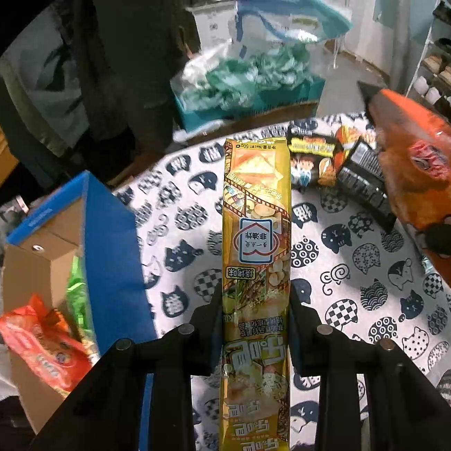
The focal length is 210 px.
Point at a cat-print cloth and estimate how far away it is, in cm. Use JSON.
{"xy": [362, 276], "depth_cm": 23.2}
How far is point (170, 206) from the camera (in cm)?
25.3
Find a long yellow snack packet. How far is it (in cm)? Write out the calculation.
Location: (255, 212)
Edges: (223, 294), (288, 294)
Apparent size = 288 - 223 = 65 px
Physical size ≈ 3.1 cm
Depth = focal length × physical size / apparent size = 210 × 3.1 / 65 = 10.0 cm
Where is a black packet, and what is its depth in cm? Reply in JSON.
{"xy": [359, 176], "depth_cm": 24.4}
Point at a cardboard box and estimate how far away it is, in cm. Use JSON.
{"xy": [105, 246], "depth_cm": 17.1}
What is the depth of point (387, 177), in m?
0.111
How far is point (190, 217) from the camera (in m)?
0.251
